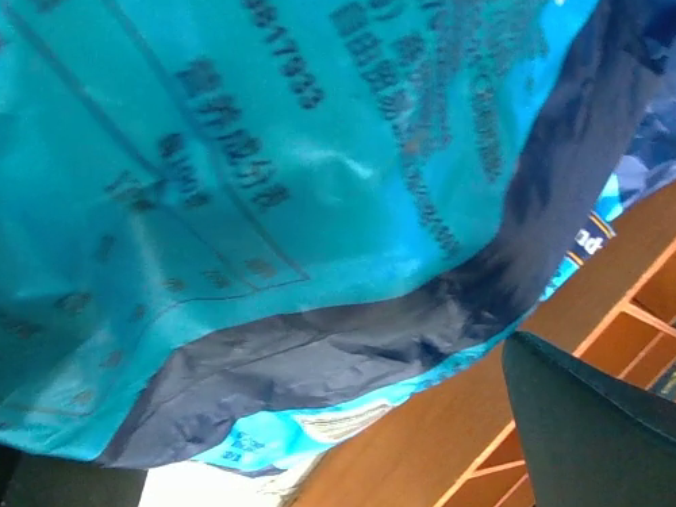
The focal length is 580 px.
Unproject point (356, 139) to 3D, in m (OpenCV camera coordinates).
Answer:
(0.002, -0.015, 0.075)

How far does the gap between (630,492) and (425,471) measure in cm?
14.8

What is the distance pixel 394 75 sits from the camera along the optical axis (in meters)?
0.074

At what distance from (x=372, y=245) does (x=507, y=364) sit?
0.253 ft

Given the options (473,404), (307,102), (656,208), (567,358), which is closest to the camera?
(307,102)

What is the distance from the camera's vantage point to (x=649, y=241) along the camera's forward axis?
18.8 centimetres

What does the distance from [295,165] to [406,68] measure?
0.019 metres

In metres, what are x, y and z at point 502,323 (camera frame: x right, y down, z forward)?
(0.031, 0.014, 0.111)

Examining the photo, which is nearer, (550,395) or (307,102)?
(307,102)

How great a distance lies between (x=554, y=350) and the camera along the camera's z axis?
11.9 centimetres

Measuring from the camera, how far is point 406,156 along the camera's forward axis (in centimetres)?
7.9

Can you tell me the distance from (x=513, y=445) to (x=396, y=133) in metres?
0.216

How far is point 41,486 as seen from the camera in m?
0.086

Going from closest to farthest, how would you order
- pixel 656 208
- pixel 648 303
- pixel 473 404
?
pixel 656 208
pixel 473 404
pixel 648 303

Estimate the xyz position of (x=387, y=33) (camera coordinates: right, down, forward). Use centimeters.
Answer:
(0.6, -2.7, 7.2)

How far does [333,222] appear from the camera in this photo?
80mm

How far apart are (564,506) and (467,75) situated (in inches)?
3.16

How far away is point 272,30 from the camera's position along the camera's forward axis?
66 millimetres

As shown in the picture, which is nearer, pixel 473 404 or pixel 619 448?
pixel 619 448

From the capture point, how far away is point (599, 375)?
10.4cm

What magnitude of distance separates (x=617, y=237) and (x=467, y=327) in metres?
0.114

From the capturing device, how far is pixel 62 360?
0.261 ft

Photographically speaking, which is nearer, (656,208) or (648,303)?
(656,208)
